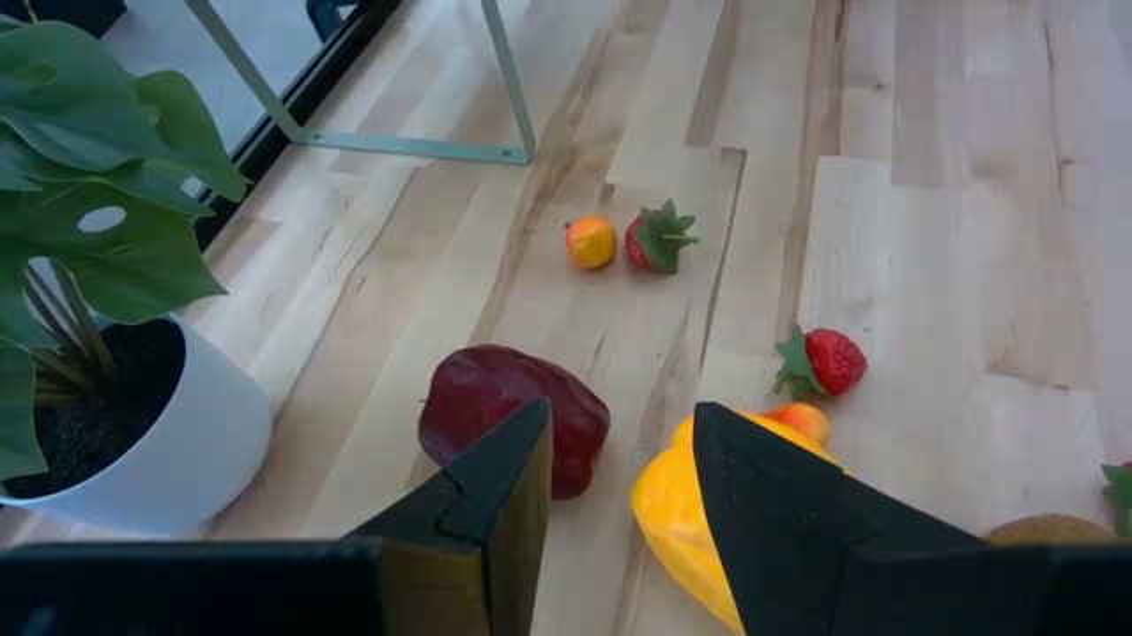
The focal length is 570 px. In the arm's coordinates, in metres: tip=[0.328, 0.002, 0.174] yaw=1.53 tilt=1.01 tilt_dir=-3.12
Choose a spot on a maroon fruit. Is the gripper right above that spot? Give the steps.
Maroon fruit: at (481, 391)
Where the gripper would land: (641, 608)
Gap right in the image ≈ -0.060 m
Gap up in the image ≈ 0.074 m
Image right, in the arm's axes = (cos(yaw), sin(yaw)) = (cos(1.53), sin(1.53)) = (0.041, 0.999)
Image up, in the arm's axes = (-sin(yaw), cos(yaw)) = (-0.999, 0.041)
Move = gap right × image right + gap up × image up = -0.060 × (0.041, 0.999) + 0.074 × (-0.999, 0.041) = (-0.076, -0.057) m
Goal = tip + move = (0.328, 0.002) + (-0.076, -0.057) = (0.252, -0.055) m
Distance to move = √((-0.076)² + (-0.057)²) = 0.095 m
Lined up (within 0.02 m)? 0.095 ≥ 0.02, so no
